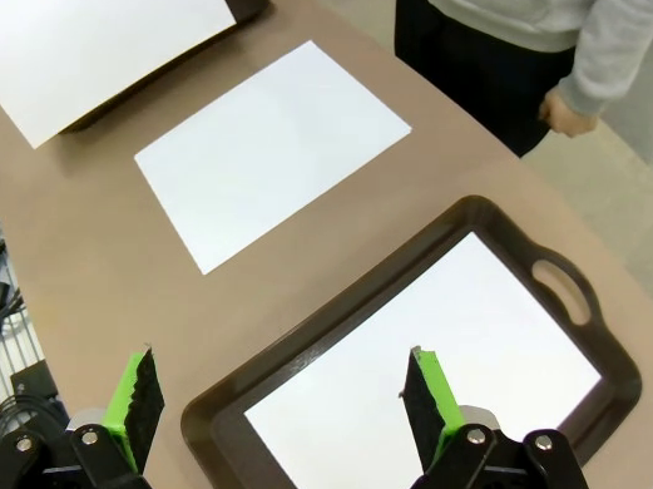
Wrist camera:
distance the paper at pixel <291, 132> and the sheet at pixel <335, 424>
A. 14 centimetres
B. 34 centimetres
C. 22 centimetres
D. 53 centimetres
B
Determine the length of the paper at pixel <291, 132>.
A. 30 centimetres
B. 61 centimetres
A
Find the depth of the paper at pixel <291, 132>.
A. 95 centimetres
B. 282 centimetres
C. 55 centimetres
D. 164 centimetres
C
